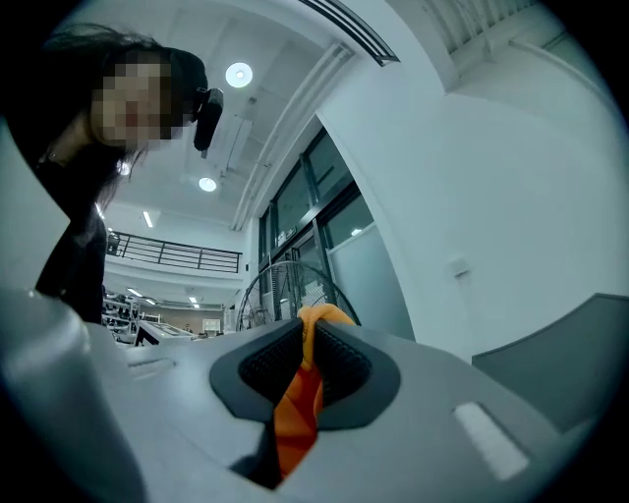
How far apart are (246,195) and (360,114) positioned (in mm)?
3674

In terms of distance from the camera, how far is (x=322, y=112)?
2015mm

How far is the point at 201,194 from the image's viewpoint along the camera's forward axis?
3876 mm

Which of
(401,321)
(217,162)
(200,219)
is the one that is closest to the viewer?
(401,321)

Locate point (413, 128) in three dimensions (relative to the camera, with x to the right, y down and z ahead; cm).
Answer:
(79.5, -95.6, 84.1)

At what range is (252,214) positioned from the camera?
4.50 m

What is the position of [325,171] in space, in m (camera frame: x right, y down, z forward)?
(0.243, -1.370, 2.423)

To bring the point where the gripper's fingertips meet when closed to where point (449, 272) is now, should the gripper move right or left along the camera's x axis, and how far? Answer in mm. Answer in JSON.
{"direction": "right", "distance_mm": 770}

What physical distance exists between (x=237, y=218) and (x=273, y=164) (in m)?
2.38

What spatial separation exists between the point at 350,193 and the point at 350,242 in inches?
24.61

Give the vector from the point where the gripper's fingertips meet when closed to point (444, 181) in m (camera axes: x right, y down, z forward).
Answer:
(0.825, -0.476, 0.585)

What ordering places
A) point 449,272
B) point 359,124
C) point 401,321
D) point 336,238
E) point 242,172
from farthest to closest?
point 242,172, point 336,238, point 359,124, point 401,321, point 449,272

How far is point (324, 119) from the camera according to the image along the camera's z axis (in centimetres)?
192.3

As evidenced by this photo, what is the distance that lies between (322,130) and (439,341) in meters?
3.59

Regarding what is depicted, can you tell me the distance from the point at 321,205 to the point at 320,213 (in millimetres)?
112

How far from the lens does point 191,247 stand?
387.8 cm

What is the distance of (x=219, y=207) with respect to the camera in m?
4.49

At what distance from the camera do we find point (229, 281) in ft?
13.55

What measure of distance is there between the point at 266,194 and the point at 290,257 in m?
2.23

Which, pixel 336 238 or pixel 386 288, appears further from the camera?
pixel 336 238

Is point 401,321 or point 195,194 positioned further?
point 195,194

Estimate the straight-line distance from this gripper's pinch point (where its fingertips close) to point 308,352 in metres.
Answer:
0.03

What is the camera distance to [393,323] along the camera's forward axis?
114.9cm

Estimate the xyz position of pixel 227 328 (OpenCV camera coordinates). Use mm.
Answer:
(-2557, 2395, 3877)

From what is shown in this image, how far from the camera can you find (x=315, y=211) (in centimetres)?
215.0

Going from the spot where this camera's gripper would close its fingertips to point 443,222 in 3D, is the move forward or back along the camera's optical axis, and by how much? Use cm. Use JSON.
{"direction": "forward", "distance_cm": 59.5}

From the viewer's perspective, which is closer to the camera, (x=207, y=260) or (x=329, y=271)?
(x=329, y=271)
